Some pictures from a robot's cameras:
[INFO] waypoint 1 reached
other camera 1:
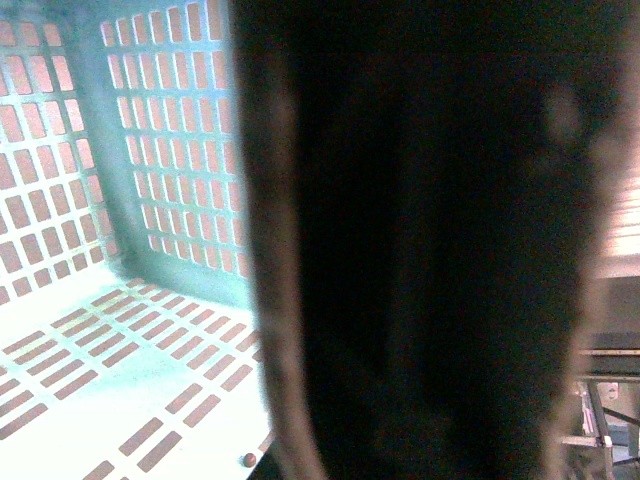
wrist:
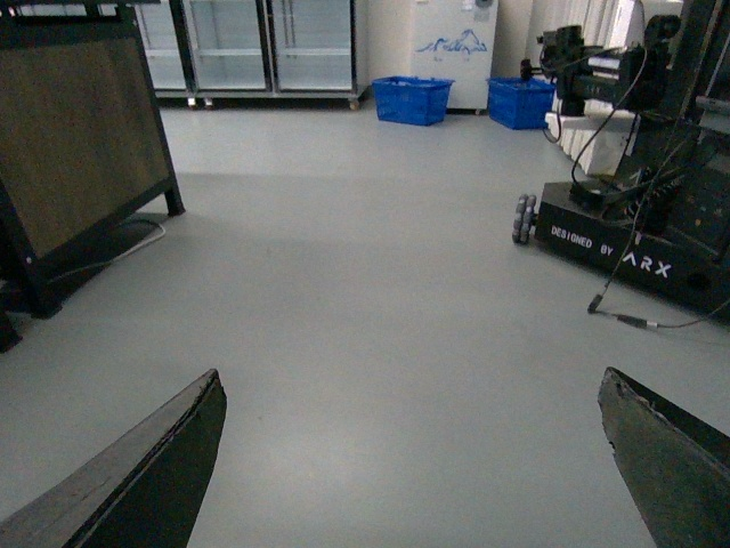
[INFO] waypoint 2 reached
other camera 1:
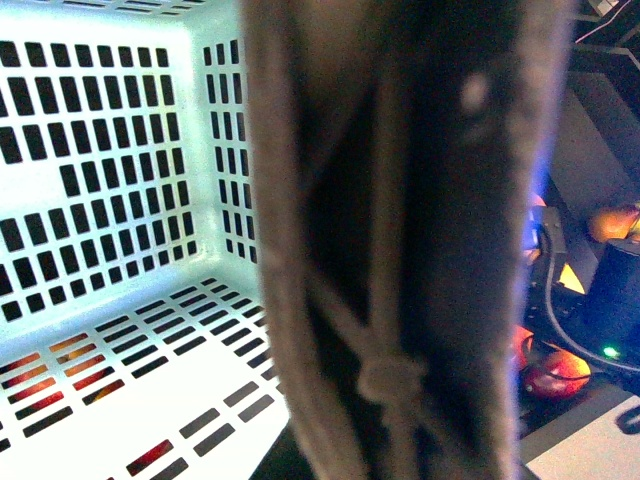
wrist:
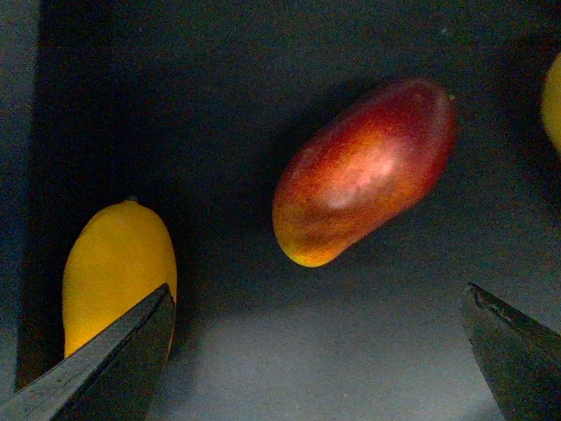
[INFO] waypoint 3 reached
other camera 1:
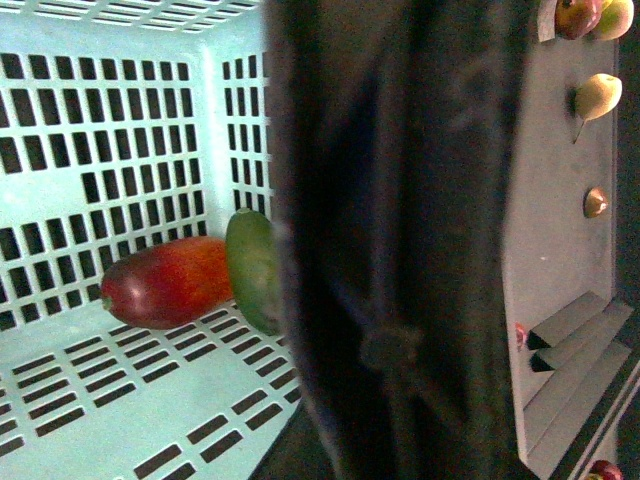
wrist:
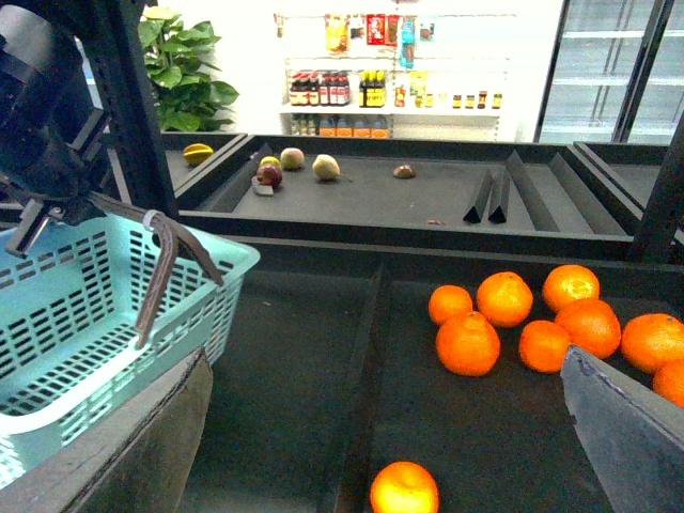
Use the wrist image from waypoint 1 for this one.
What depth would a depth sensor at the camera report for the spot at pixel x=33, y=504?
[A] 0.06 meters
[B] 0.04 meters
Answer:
A
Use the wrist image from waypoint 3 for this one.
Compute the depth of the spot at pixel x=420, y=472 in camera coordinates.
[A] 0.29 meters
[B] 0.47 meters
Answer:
B
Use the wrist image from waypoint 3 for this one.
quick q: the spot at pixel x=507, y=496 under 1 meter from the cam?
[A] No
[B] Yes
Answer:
B
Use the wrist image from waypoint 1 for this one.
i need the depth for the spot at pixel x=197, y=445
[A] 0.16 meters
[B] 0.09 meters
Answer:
B
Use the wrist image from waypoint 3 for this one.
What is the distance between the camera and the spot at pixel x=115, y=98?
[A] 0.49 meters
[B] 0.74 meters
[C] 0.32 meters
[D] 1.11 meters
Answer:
B
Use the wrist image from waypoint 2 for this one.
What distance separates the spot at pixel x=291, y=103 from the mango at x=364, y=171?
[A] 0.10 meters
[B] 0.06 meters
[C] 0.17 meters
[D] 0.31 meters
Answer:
A
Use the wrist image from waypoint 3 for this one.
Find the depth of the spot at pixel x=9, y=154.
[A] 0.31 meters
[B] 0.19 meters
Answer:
A
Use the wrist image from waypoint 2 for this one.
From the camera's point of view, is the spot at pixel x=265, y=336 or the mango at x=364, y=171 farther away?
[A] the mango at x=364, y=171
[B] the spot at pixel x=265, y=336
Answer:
B
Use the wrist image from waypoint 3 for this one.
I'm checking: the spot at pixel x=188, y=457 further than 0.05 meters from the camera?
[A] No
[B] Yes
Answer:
B
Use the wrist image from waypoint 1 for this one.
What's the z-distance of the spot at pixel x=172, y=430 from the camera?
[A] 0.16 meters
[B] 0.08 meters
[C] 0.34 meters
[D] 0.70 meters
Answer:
B
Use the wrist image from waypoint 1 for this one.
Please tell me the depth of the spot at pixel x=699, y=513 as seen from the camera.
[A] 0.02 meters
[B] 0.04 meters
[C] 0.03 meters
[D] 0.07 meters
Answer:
D
